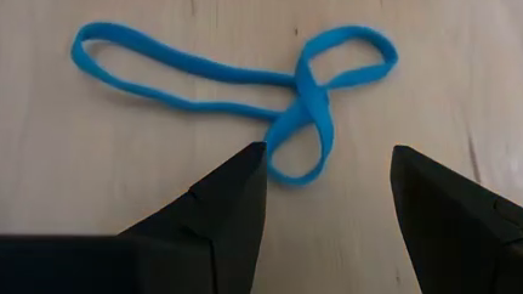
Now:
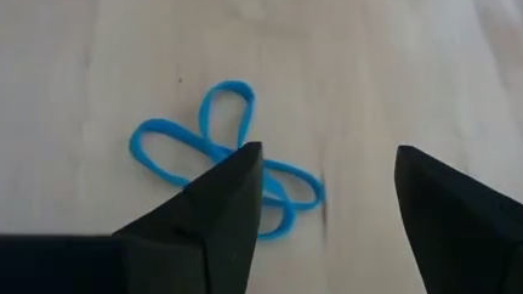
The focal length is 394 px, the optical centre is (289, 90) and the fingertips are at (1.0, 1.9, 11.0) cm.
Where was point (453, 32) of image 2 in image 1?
out of view
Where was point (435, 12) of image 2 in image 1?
out of view
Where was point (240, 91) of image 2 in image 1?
[369, 38]
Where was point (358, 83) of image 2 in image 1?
[497, 33]
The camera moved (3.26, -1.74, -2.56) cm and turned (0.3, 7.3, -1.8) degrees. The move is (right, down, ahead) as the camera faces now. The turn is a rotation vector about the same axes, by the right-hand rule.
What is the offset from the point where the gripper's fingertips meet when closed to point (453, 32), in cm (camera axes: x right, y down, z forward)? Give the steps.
Match in image 1: out of view, so can't triangulate
Estimated depth ≈ 25.4 cm
Right of the camera = (x − centre x) × depth ÷ focal length = (453 − 289) × 25.4 ÷ 394 = 10.6 cm
Down from the camera = (y − centre y) × depth ÷ focal length = (32 − 90) × 25.4 ÷ 394 = -3.7 cm
Offset = (right, down, depth) − fingertips = (10.6, -3.7, 25.4) − (1.0, 1.9, 11.0) = (9.6, -5.6, 14.4) cm
Would closing now pinch that exact spot? no
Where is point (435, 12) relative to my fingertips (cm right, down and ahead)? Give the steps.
Match in image 1: out of view, so can't triangulate
Estimated depth ≈ 25.6 cm
Right of the camera = (x − centre x) × depth ÷ focal length = (435 − 289) × 25.6 ÷ 394 = 9.5 cm
Down from the camera = (y − centre y) × depth ÷ focal length = (12 − 90) × 25.6 ÷ 394 = -5.1 cm
Offset = (right, down, depth) − fingertips = (9.5, -5.1, 25.6) − (1.0, 1.9, 11.0) = (8.5, -7.0, 14.6) cm
Would closing now pinch that exact spot? no
